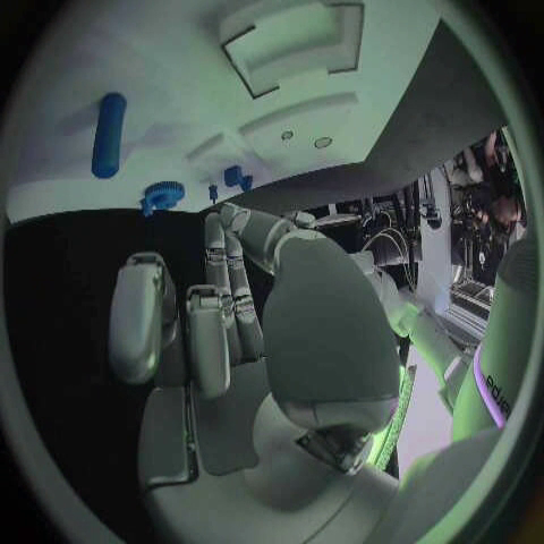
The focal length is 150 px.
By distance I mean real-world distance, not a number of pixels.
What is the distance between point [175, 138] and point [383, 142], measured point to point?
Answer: 0.267 m
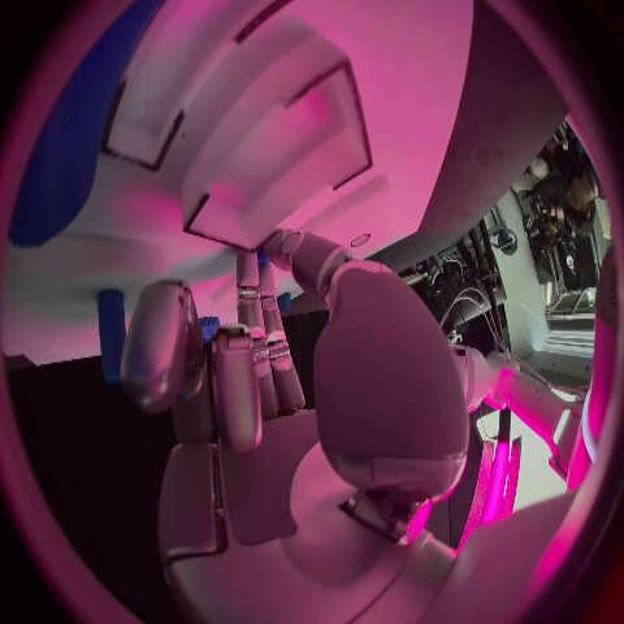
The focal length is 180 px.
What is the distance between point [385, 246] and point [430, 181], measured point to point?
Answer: 0.120 m
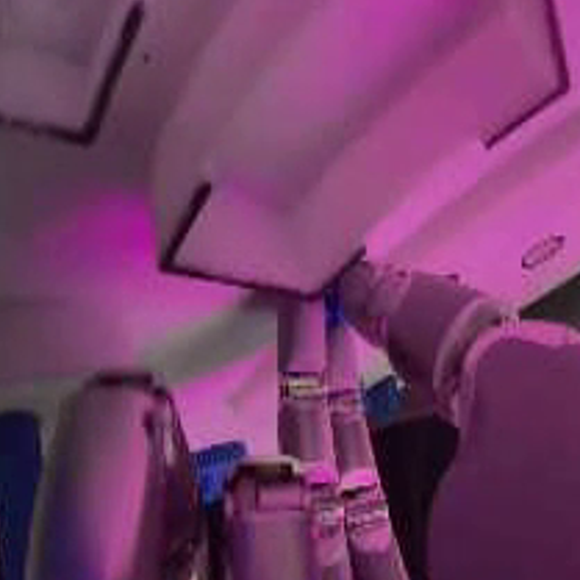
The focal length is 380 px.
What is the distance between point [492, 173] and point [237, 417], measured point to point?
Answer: 0.161 m
